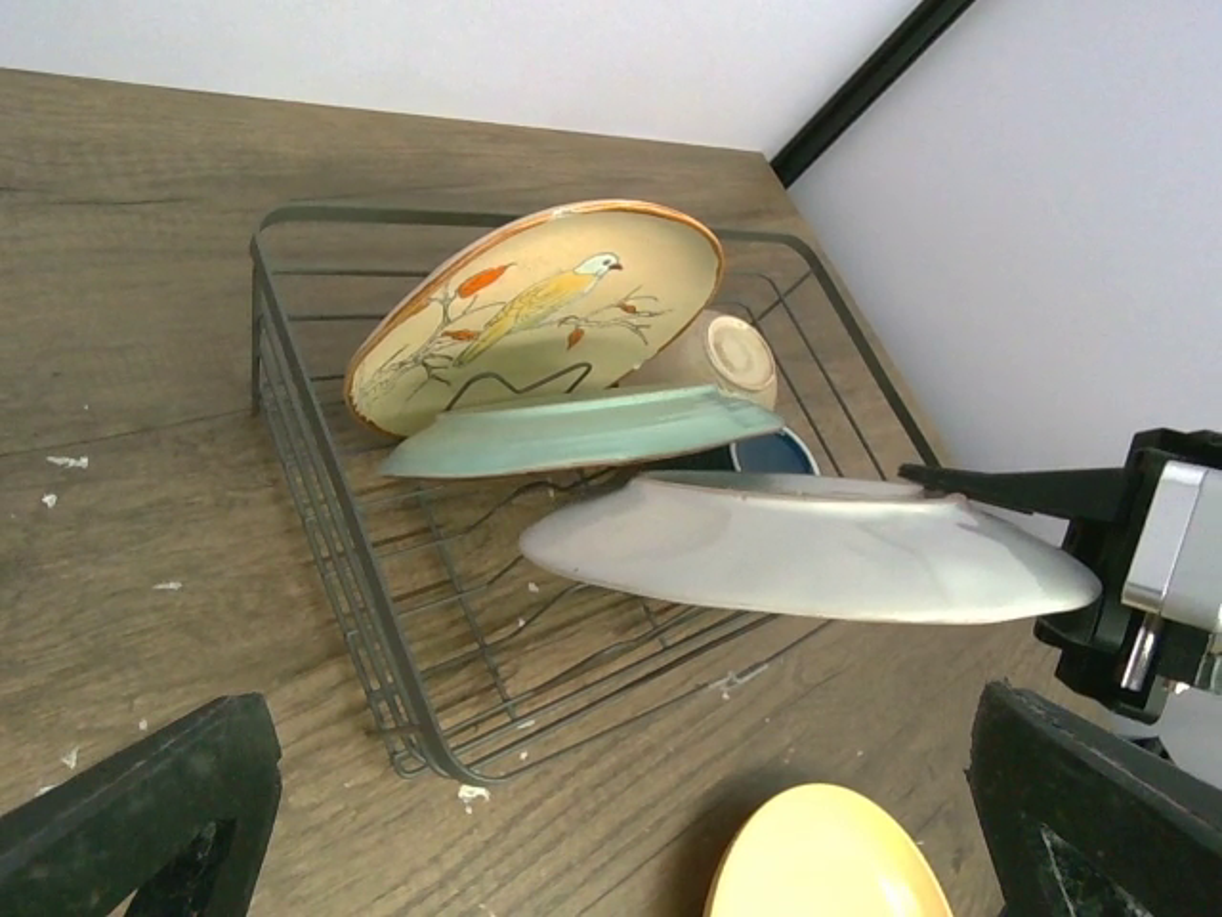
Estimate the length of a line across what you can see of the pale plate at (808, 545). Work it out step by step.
Physical size ~ 17.9 cm
Edges: (534, 524), (1084, 568)
Size in pixels = sqrt((1084 - 534)**2 + (568 - 524)**2) = 552 px
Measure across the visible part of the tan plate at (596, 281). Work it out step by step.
Physical size ~ 18.5 cm
Edges: (358, 351), (722, 263)
Size in pixels = sqrt((722 - 358)**2 + (351 - 263)**2) = 374 px
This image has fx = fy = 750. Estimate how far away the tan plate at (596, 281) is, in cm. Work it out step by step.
Depth = focal length * physical size / size in pixels = 750 * 18.5 / 374 = 37.1 cm
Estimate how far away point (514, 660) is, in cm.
40.3
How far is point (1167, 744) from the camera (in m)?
0.745
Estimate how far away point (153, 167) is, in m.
0.418
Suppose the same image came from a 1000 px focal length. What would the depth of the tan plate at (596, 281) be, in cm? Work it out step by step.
Depth = focal length * physical size / size in pixels = 1000 * 18.5 / 374 = 49.5 cm
